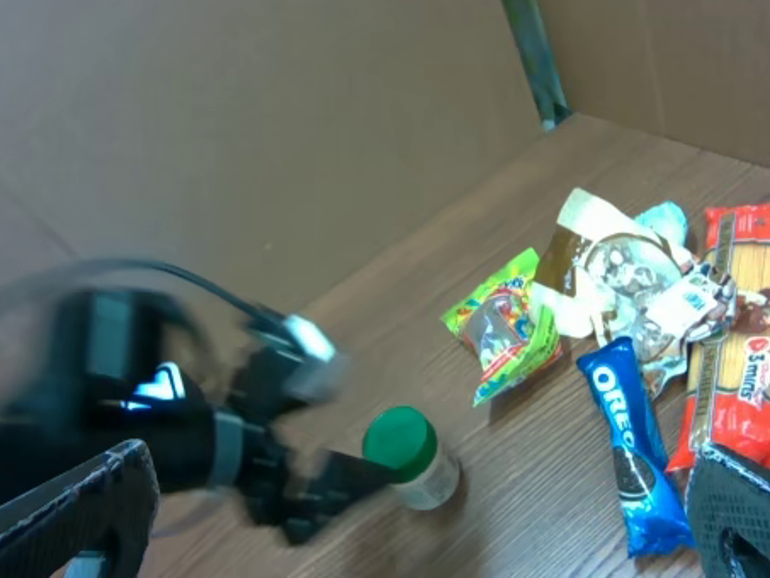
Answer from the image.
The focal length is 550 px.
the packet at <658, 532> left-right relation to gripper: right
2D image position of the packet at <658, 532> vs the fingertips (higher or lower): lower
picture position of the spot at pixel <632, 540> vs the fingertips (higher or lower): lower
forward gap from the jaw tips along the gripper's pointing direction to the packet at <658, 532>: 21 cm
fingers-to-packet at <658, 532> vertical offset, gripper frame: 27 cm down
